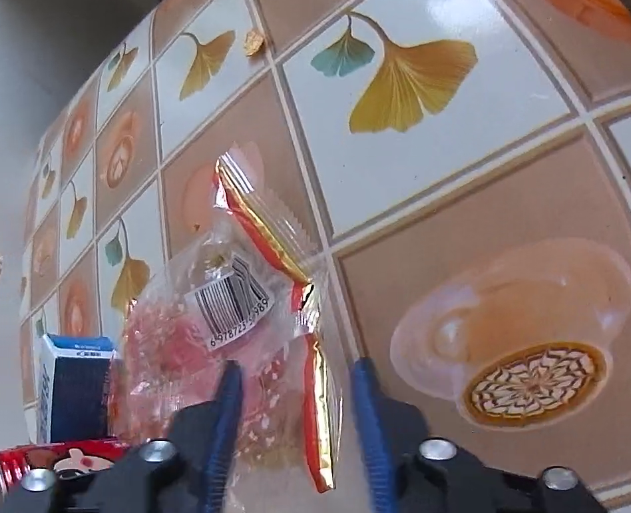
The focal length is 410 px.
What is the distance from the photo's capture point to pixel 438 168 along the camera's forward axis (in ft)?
0.379

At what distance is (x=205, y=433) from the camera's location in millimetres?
84

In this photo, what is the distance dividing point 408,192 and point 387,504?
0.284ft

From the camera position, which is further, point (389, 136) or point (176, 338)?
point (176, 338)

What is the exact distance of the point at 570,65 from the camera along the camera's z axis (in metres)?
0.093

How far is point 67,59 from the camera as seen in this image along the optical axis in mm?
623

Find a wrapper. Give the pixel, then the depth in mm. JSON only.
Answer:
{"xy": [224, 316], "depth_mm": 154}

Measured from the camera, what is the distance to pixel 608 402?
0.253ft

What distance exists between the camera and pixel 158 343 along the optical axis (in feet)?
0.565

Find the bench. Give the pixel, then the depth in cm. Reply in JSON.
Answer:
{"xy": [491, 168], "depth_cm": 10.6}

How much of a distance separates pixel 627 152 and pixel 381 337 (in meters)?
0.089

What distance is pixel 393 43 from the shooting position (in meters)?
0.131

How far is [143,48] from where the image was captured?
0.263 m

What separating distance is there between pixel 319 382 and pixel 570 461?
0.076 m

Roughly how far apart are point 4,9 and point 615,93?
91.4 centimetres

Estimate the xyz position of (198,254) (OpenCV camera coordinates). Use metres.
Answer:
(-0.050, -0.001, 0.171)

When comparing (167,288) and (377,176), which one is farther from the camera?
(167,288)

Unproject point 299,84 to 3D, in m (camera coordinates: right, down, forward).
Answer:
(-0.006, -0.070, 0.156)

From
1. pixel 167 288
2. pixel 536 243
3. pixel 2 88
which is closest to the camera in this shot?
pixel 536 243
